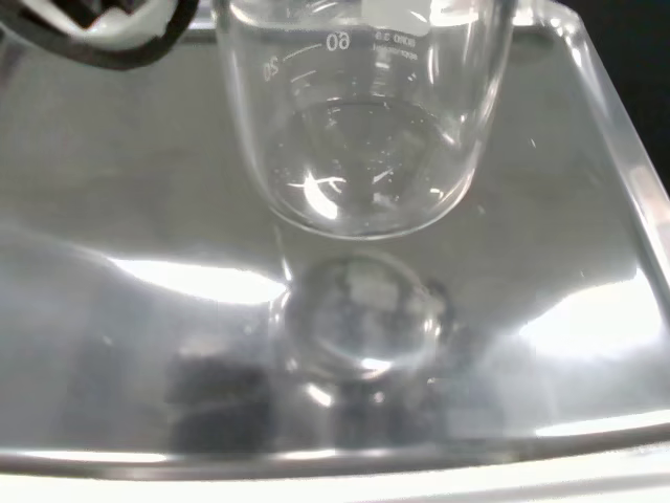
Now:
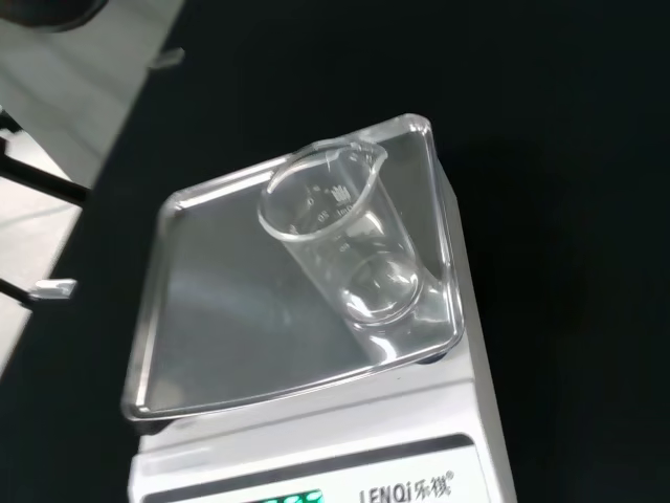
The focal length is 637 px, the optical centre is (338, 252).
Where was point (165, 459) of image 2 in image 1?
out of view
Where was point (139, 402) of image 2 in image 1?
out of view
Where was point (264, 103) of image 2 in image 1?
out of view
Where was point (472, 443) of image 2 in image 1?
out of view
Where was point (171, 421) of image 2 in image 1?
out of view
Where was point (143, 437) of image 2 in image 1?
out of view
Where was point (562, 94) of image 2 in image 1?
[627, 66]
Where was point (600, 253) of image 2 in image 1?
out of view
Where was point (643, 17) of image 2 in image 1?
out of view
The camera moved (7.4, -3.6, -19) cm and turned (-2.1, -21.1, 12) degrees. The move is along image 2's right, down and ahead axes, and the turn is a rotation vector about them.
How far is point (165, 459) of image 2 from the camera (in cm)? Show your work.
In image 1: out of view, so can't triangulate
Depth by eye: about 33.8 cm
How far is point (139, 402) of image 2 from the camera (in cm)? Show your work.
In image 1: out of view, so can't triangulate
Depth by eye: about 34.1 cm
